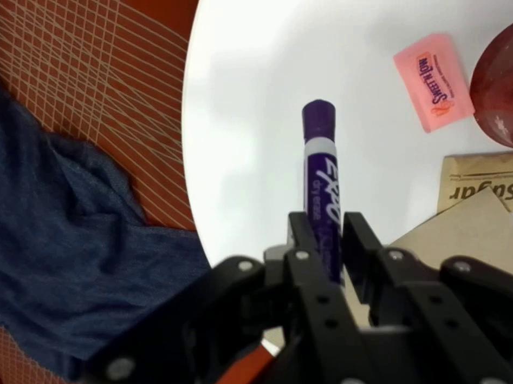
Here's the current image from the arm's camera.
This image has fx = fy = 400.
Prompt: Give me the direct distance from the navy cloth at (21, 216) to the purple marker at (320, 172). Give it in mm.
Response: around 556 mm

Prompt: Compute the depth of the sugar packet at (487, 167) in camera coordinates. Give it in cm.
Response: around 29.5 cm

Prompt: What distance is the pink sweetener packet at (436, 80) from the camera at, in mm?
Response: around 276 mm

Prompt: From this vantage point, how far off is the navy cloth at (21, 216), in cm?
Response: around 59.2 cm

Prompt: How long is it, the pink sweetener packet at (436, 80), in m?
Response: around 0.063 m

